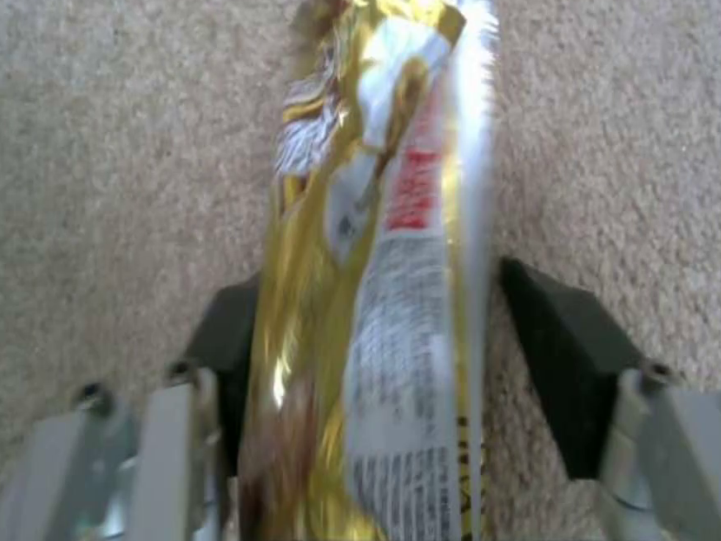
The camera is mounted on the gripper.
**Between the spot at pixel (x=607, y=257) and the spot at pixel (x=176, y=421), which is nearer the lens? Tell me briefly.**
The spot at pixel (x=176, y=421) is closest.

**Tell me the distance between the camera and the spot at pixel (x=139, y=96). Tell me briefly.**
It's roughly 139 millimetres from the lens.

**Find the distance between the spot at pixel (x=116, y=195) and the camera. Tell me briefly.**
That's 133 millimetres.

**Distance from camera to the spot at pixel (x=13, y=47): does it exceed 300 millimetres?**
no

**What is the distance between the camera and the spot at pixel (x=600, y=8)? Tell me briefly.**
About 145 millimetres from the camera.

